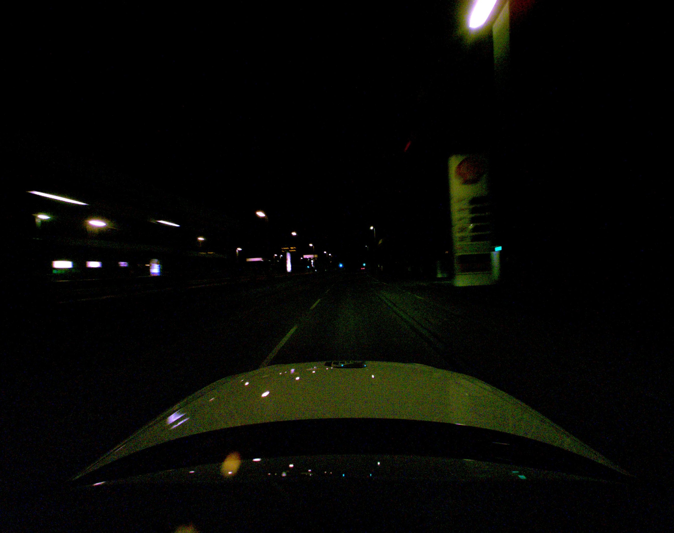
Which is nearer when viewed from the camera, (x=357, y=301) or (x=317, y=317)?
(x=317, y=317)

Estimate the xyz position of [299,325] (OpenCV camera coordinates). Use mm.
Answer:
(-1132, 1608, 6841)

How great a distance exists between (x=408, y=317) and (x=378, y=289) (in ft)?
28.4

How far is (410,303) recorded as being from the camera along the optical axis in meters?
9.09

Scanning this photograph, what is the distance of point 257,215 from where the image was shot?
52.4 ft

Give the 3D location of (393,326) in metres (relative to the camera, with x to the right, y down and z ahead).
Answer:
(1.29, 1.53, 6.33)

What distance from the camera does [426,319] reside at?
6.41 metres

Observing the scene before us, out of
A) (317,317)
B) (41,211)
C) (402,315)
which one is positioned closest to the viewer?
(41,211)

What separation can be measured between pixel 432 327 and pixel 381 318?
2024 millimetres

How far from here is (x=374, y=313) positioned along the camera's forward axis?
826 centimetres

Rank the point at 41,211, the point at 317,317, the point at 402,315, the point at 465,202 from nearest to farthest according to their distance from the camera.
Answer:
the point at 41,211 < the point at 402,315 < the point at 317,317 < the point at 465,202

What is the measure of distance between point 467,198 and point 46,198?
12.7 m

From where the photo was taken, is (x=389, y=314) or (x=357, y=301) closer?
(x=389, y=314)

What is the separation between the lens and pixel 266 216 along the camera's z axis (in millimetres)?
16200

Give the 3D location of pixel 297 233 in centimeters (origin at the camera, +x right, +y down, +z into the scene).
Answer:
(-470, -327, 2687)

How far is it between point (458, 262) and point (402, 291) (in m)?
3.12

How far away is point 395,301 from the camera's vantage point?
32.2ft

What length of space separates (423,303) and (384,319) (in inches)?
90.2

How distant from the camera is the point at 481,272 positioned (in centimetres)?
1117

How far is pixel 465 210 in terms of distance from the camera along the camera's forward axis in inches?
441

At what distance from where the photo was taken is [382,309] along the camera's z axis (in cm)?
898

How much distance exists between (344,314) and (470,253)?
6691 mm
